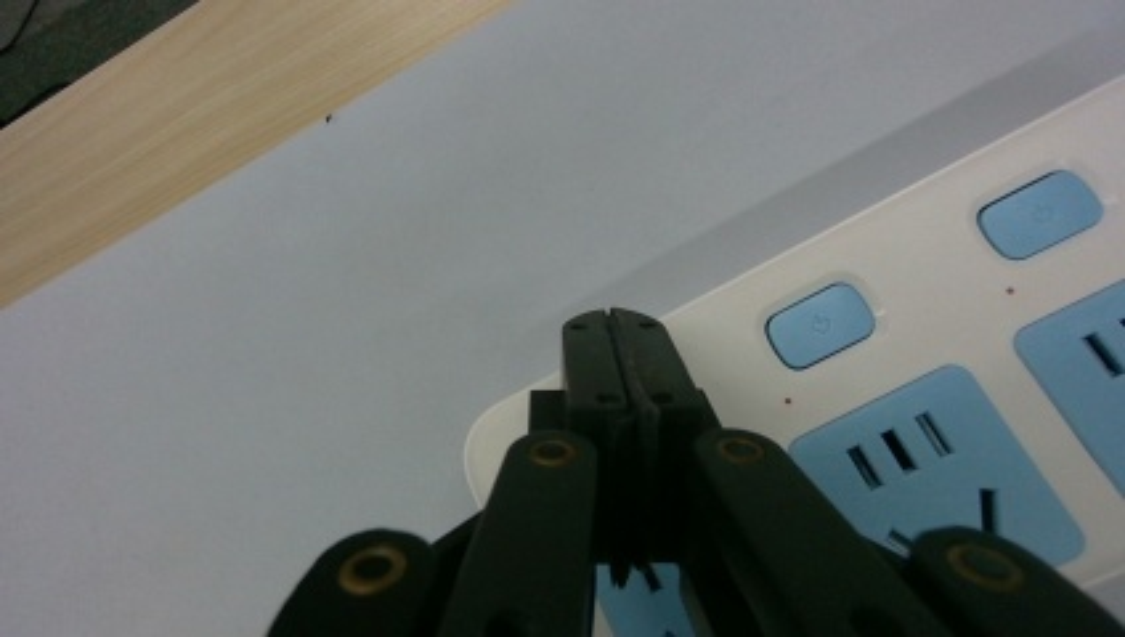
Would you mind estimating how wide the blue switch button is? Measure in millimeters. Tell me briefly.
Approximately 11 mm.

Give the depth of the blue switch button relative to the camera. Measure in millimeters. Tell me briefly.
105 mm, roughly.

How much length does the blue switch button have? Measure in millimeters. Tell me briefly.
That's around 18 mm.

